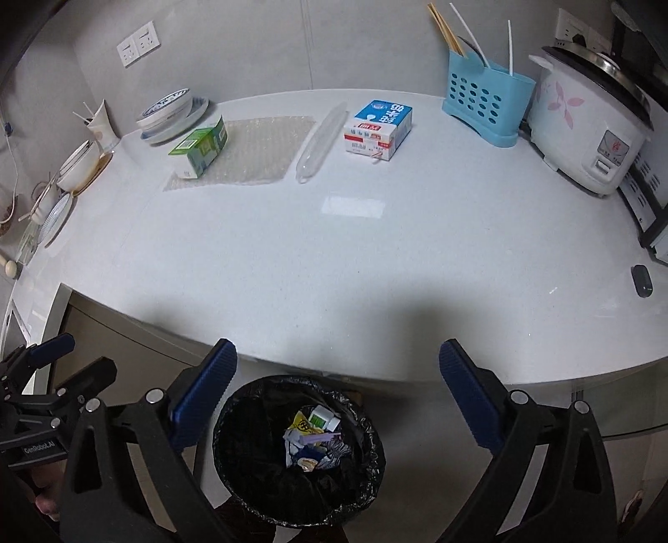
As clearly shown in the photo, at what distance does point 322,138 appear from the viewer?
35.8 cm

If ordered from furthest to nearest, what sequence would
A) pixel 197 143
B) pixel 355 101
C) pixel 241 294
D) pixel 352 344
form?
pixel 355 101 > pixel 197 143 > pixel 241 294 > pixel 352 344

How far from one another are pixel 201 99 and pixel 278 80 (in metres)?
0.224

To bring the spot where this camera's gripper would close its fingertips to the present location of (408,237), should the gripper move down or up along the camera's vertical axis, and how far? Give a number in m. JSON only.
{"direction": "up", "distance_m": 0.071}

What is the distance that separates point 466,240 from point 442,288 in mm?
67

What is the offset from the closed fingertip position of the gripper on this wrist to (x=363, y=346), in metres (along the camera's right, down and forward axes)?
(0.018, 0.024, 0.074)

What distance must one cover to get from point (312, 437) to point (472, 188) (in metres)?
0.606

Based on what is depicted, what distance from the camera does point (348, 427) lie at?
52.5 centimetres

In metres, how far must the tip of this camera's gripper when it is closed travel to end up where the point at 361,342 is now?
0.080

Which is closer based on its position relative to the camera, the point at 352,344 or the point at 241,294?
the point at 352,344

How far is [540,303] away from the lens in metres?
0.204

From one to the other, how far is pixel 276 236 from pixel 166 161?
0.358 meters

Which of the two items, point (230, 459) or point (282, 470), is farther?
point (282, 470)

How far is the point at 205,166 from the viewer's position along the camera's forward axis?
0.337m

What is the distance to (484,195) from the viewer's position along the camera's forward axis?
0.280m

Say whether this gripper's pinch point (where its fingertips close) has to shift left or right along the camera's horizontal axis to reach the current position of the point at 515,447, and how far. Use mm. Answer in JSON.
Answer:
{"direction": "right", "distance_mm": 44}

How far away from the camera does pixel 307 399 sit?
461mm

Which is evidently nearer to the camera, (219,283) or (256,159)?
(219,283)

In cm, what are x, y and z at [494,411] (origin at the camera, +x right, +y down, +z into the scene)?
(4.7, 4.3, 6.0)

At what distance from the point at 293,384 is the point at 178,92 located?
73.0 centimetres

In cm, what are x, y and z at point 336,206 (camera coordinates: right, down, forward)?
(-0.4, -7.4, 28.1)

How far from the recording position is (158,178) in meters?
0.365

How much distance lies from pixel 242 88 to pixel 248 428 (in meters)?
0.755

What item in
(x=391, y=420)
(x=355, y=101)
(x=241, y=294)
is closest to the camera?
(x=241, y=294)

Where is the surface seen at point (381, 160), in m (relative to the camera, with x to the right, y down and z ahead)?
(0.055, -0.149, 0.320)

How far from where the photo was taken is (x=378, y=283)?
0.230 metres

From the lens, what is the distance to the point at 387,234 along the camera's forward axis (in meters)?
0.256
